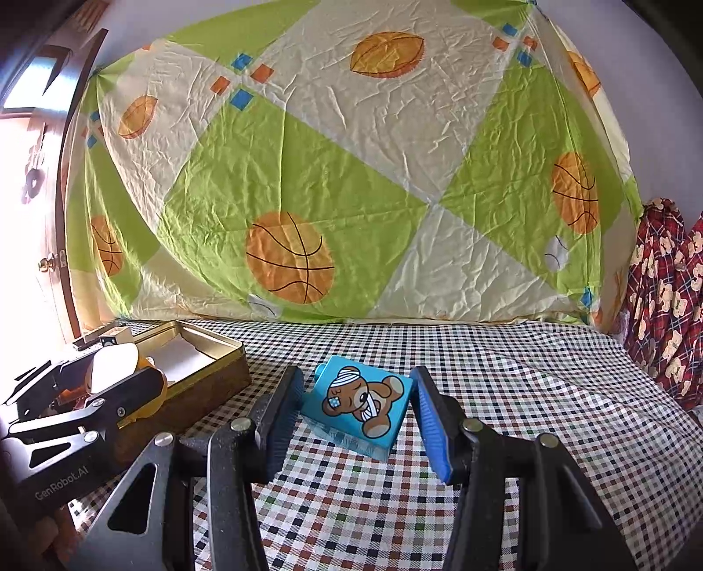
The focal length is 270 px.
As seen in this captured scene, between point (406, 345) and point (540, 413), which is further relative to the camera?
point (406, 345)

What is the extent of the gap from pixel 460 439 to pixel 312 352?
0.334m

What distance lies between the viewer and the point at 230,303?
49.2 cm

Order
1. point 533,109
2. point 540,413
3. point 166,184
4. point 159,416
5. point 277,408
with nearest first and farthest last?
point 277,408 → point 159,416 → point 540,413 → point 533,109 → point 166,184

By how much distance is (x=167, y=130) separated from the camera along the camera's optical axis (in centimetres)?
36.4

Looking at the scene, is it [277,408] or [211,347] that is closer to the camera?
[277,408]

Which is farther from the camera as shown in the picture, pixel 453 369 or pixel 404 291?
pixel 404 291

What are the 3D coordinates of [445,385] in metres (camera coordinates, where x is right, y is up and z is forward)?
(0.106, -0.097, 0.294)

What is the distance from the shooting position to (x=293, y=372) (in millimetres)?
107

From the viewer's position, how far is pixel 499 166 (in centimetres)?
36.0

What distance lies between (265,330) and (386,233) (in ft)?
0.881

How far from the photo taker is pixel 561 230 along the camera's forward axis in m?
0.373

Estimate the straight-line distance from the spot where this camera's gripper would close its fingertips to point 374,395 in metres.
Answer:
0.029

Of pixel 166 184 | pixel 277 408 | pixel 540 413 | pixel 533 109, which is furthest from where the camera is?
pixel 166 184

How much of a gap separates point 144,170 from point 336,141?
41.7 cm

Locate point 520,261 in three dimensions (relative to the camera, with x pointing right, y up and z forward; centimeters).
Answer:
(28.7, 7.1, 40.0)

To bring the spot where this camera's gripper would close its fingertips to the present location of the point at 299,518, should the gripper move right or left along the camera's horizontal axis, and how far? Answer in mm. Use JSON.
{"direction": "left", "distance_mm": 39}

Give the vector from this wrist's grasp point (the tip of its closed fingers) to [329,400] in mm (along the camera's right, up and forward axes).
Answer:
(-11, -2, -28)

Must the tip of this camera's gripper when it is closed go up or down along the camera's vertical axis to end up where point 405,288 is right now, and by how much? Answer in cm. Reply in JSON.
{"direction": "up", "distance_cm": 5.9}

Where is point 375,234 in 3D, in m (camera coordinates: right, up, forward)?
(0.032, 0.106, 0.411)

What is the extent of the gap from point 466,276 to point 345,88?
0.378 m

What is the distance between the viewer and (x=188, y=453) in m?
0.061

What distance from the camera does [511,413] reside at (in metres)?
0.228

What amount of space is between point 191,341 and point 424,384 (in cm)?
39.8

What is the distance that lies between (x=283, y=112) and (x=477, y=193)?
34.9cm

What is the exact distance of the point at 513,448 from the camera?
63 millimetres

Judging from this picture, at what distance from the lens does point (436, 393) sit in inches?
3.67
